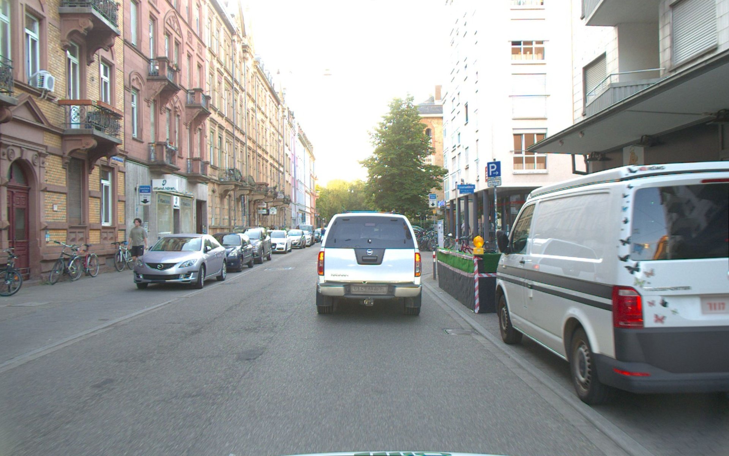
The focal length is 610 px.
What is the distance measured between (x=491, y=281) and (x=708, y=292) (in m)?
6.70

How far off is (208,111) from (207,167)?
300 centimetres

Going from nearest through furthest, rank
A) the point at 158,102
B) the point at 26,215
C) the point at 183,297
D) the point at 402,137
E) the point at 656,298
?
the point at 656,298 < the point at 183,297 < the point at 26,215 < the point at 158,102 < the point at 402,137

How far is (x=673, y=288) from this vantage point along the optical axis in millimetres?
4632

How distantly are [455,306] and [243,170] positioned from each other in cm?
4002

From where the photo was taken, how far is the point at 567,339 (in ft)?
19.7

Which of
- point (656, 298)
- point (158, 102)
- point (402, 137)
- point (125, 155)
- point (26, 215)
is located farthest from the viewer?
point (402, 137)

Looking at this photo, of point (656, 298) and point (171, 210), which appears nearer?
point (656, 298)

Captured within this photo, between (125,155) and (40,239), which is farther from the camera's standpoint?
(125,155)

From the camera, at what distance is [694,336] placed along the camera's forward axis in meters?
4.62

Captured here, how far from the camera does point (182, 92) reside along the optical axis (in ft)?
105

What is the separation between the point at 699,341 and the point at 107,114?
19506mm

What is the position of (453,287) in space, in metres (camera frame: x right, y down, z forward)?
(1.95, 1.42, 14.42)

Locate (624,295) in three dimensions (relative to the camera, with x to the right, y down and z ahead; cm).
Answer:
(198, 53, 476)

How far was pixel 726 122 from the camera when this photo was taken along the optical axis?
12.0 m

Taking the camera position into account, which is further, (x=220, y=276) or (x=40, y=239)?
(x=220, y=276)

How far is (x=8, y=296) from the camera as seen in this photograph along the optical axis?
1470cm

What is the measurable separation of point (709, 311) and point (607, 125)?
10.4 meters

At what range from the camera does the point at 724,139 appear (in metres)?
12.2

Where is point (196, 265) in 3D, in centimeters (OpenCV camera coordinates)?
(-469, 106, 1655)

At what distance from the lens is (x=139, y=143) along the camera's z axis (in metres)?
25.6

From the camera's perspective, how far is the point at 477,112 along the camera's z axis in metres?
36.6

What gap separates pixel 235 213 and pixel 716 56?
39.8 meters
